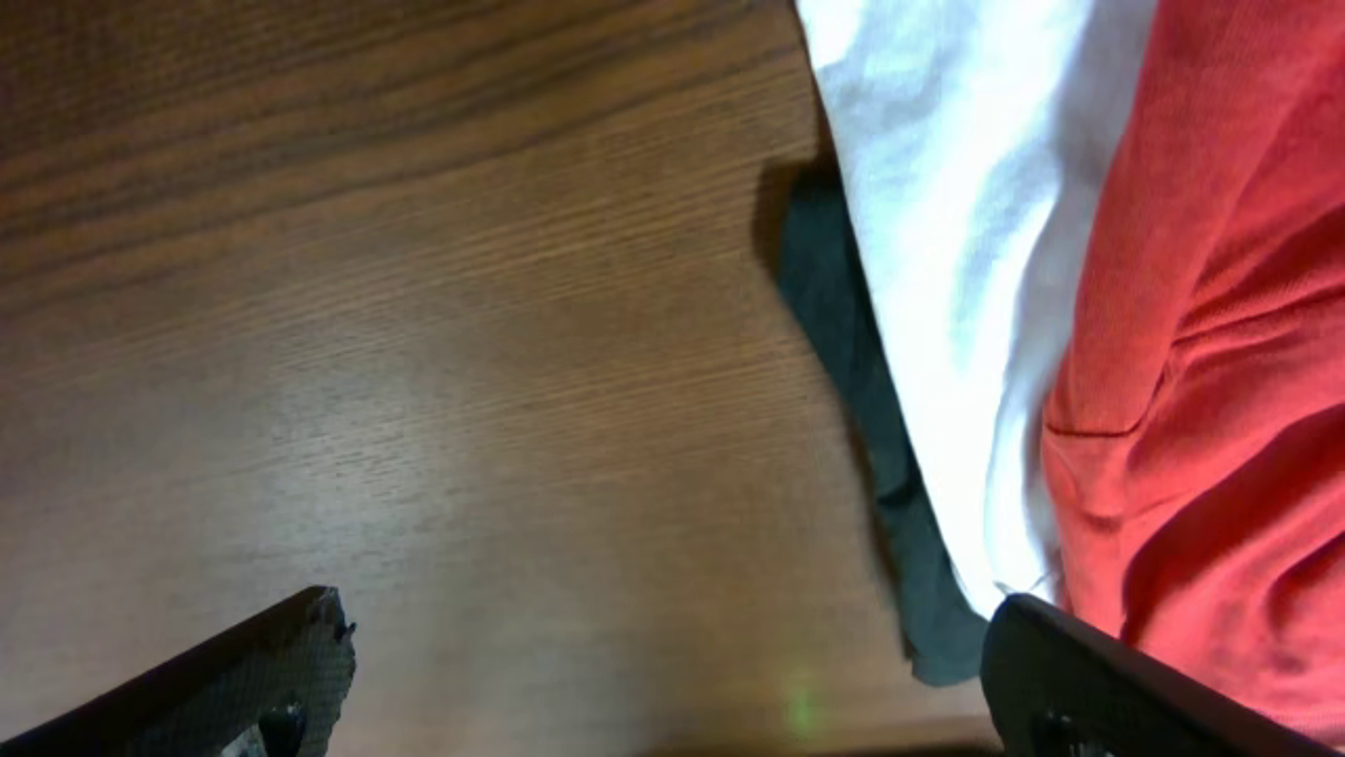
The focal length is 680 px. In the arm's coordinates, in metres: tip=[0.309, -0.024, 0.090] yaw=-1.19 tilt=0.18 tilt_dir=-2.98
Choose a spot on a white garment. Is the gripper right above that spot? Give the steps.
White garment: pixel (978, 87)
Spot straight below the gripper: (684, 291)
Error right in the image: about 0.060 m
Error up in the image: about 0.051 m
Image right, in the arm's axes = (cos(yaw), sin(yaw)) = (cos(-1.19), sin(-1.19)) = (0.372, -0.928)
Image up, in the arm's axes = (-sin(yaw), cos(yaw)) = (0.928, 0.372)
Move = error right * image right + error up * image up = 0.060 * (0.372, -0.928) + 0.051 * (0.928, 0.372) = (0.070, -0.037) m
Target = tip + move = (0.309, -0.024) + (0.070, -0.037) = (0.379, -0.061) m
Length of the move = sqrt(0.070^2 + (-0.037)^2) = 0.079 m
Lined up (within 0.02 m)? 0.079 >= 0.02, so no
